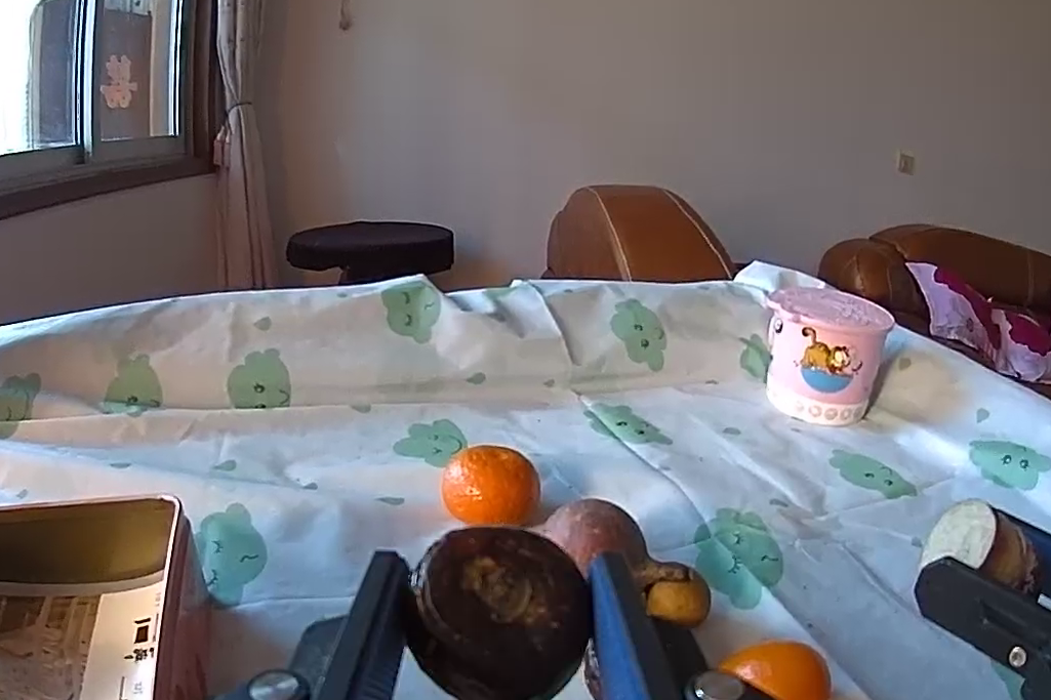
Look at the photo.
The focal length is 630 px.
Query: Suppose the frame gets spun around a half turn. Would the dark brown round fruit located at (500, 614) then be to the right or left of the pink cartoon cup? Format: JSON
Result: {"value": "right"}
Query: Which side of the pink cartoon cup, left or right from the camera's view, can a gripper come in from sideways with no risk of bumping the dark brown round fruit located at (500, 614)? Format: JSON
Result: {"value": "right"}
Query: At a constant speed, which of the dark brown round fruit located at (500, 614) or the pink cartoon cup would the camera reach sooner if heading straight for it? Format: JSON
Result: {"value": "the dark brown round fruit"}
